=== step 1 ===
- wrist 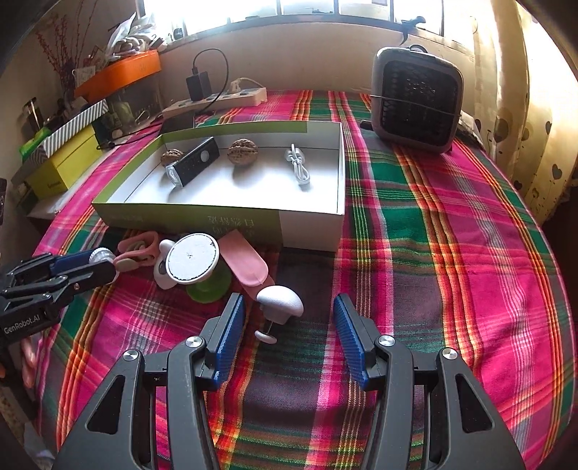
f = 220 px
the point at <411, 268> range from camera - 13.6 centimetres
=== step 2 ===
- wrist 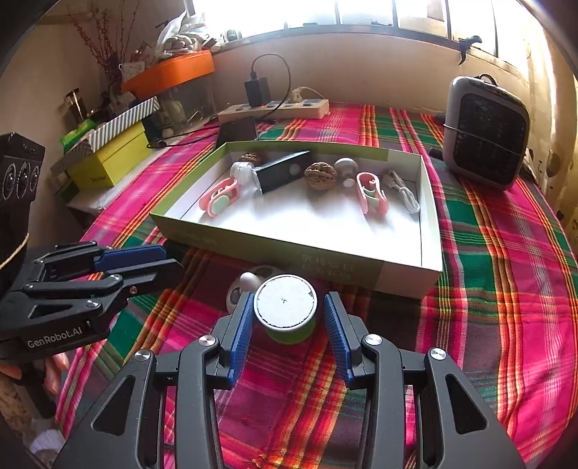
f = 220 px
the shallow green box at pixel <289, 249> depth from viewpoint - 14.0 centimetres
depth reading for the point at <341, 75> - 43.0 centimetres
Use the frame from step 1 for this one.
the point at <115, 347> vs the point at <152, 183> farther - The point at <152, 183>
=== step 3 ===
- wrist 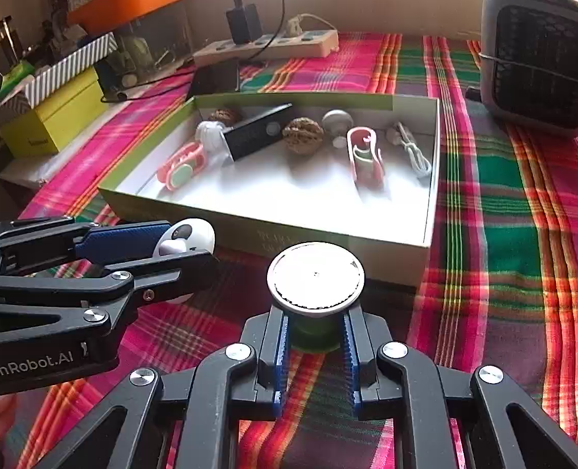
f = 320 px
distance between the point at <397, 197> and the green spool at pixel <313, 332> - 12.2 centimetres
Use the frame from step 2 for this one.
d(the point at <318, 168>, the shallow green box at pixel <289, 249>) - 10.4 centimetres
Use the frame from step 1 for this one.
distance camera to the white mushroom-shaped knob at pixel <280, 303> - 10.9 centimetres
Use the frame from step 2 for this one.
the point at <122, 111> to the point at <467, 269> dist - 80.2 centimetres
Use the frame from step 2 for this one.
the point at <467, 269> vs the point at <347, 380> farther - The point at <467, 269>
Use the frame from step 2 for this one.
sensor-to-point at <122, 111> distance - 42.8 centimetres
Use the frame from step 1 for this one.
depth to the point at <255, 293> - 11.7 centimetres
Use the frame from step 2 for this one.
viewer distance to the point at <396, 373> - 5.9 centimetres
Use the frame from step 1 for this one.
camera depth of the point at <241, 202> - 18.9 centimetres
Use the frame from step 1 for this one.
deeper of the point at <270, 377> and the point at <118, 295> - The point at <118, 295>
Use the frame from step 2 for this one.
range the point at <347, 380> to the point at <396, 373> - 1.8 centimetres
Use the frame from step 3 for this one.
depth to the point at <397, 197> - 19.8 centimetres
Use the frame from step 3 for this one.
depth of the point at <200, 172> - 26.3 centimetres
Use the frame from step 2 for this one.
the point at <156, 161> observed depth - 38.2 centimetres
